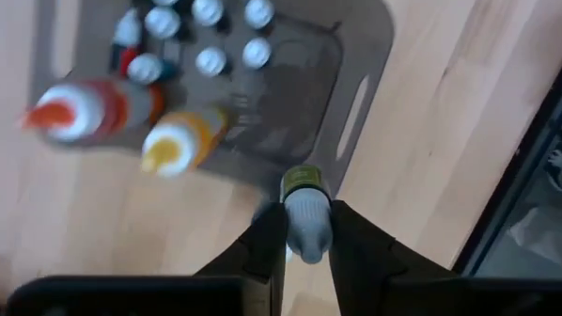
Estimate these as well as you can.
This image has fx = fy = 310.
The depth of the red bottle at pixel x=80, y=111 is 164 mm.
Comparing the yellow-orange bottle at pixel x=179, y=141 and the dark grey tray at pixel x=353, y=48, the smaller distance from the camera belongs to the yellow-orange bottle.
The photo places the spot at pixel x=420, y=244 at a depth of 302 mm.
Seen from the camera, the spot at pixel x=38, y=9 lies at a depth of 242 mm.
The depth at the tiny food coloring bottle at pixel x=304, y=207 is 94 mm.
